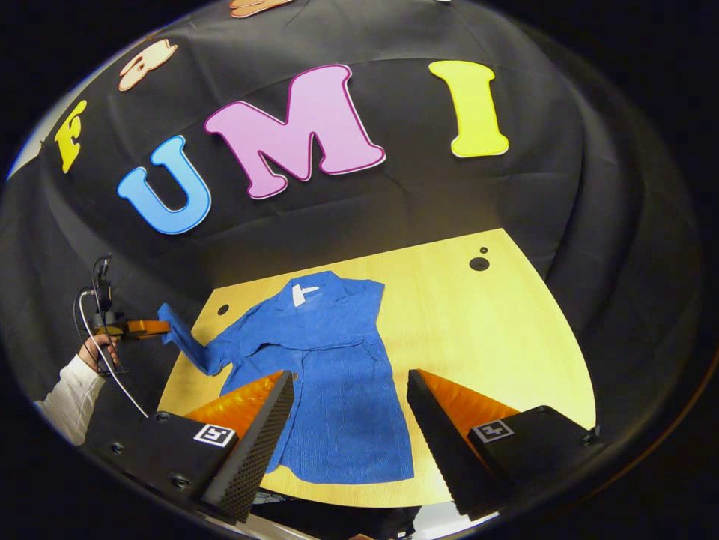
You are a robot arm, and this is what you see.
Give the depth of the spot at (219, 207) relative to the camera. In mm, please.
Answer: around 575 millimeters
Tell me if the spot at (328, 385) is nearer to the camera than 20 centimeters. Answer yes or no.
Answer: no
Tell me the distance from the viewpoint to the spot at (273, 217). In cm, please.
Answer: around 62.5 centimeters
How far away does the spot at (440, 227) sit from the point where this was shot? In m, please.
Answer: around 0.678 meters
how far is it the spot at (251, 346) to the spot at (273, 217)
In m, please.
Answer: around 0.409 meters
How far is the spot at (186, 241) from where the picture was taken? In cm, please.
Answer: around 65.8 centimeters
